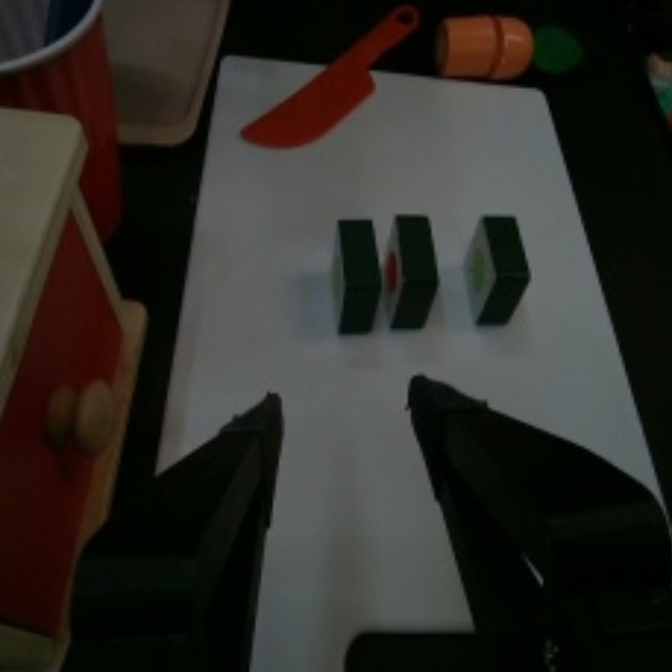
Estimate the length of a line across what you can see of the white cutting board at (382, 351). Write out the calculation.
Physical size: about 26.8 cm
Endpoints: (168, 414), (600, 289)
Size in the image = sqrt((600 - 168)^2 + (414 - 289)^2) = 450 px
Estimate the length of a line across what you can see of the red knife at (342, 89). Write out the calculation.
Physical size: about 3.5 cm
Endpoints: (325, 67), (354, 104)
Size in the image = sqrt((354 - 325)^2 + (104 - 67)^2) = 47 px
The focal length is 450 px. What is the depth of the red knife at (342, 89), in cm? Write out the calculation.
Distance = focal length * physical size / size in the image = 450 * 3.5 / 47 = 33.5 cm
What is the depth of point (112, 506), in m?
0.215
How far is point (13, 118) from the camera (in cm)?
16.4
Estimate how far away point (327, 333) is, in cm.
26.0
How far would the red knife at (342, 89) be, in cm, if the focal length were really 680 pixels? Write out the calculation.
Distance = focal length * physical size / size in the image = 680 * 3.5 / 47 = 50.6 cm
